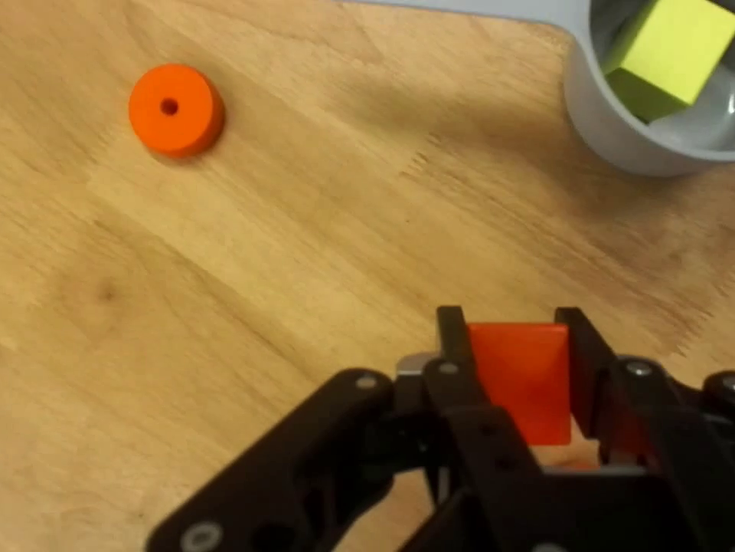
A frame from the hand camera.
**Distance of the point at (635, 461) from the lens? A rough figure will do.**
100 mm

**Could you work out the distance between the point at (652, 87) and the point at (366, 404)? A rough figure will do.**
155 mm

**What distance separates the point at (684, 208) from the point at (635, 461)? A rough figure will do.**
150 mm

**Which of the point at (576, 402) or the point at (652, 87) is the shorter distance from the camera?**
the point at (576, 402)

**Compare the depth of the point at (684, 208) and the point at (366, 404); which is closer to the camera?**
the point at (366, 404)

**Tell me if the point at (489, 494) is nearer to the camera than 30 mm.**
no

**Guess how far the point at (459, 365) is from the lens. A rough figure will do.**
126 mm

